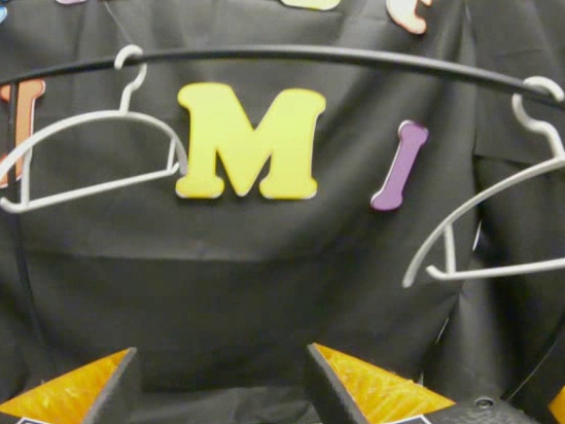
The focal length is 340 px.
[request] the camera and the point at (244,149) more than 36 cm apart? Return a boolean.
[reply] true
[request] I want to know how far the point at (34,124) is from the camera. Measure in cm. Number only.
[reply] 55
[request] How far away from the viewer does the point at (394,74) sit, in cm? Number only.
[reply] 77
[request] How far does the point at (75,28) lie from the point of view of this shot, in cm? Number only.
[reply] 50
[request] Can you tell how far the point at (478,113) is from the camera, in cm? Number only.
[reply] 84
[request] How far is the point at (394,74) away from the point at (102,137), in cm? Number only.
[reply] 74
